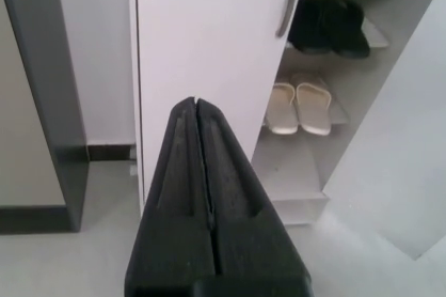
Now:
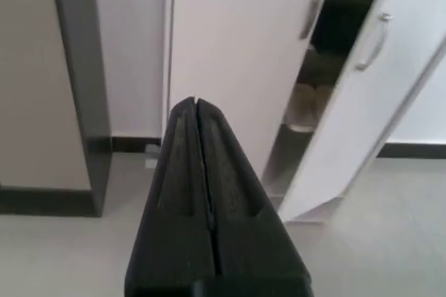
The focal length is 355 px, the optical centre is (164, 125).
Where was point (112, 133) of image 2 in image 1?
[87, 141]
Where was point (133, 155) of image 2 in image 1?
[113, 163]
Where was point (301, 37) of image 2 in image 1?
[278, 35]
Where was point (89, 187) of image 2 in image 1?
[63, 202]
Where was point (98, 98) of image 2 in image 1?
[68, 107]
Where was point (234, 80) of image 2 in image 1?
[209, 84]
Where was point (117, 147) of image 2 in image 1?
[95, 156]
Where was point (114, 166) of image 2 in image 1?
[92, 176]
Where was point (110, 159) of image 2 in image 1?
[87, 169]
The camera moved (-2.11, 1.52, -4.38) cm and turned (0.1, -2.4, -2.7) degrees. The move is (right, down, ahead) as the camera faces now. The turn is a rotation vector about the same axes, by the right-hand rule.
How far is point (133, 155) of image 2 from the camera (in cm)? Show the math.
In image 1: (113, 163)
Lens distortion: small
Without the rotation = (113, 163) rotated by (-0.1, 2.4, 2.7) degrees = (126, 161)
Disparity in x = 126 - 133 = -7 px, too small to triangulate
Depth by eye ≈ 106.5 cm
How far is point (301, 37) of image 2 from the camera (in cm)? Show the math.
In image 1: (278, 35)
Lens distortion: small
Without the rotation = (278, 35) rotated by (-0.1, 2.4, 2.7) degrees = (299, 40)
Disparity in y = 40 - 37 = 3 px, too small to triangulate
Depth by eye ≈ 54.4 cm
